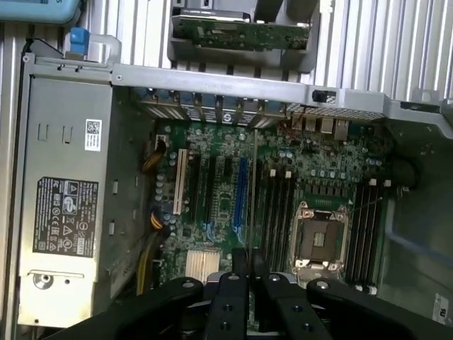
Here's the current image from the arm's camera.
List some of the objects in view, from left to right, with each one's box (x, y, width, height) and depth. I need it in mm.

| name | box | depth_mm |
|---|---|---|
| blue plastic connector | [70, 28, 20, 27] | 227 |
| green circuit board | [151, 120, 240, 162] | 380 |
| green circuit board | [174, 17, 135, 34] | 336 |
| black memory slot | [190, 155, 12, 67] | 371 |
| black memory slot | [204, 157, 13, 66] | 371 |
| blue expansion slot | [233, 157, 15, 76] | 373 |
| black memory slot | [262, 176, 15, 85] | 380 |
| black memory slot | [268, 173, 16, 98] | 380 |
| black memory slot | [277, 173, 19, 99] | 382 |
| black memory slot | [345, 184, 19, 100] | 386 |
| black memory slot | [352, 186, 20, 98] | 383 |
| black memory slot | [359, 186, 19, 98] | 383 |
| black memory slot | [365, 187, 18, 98] | 386 |

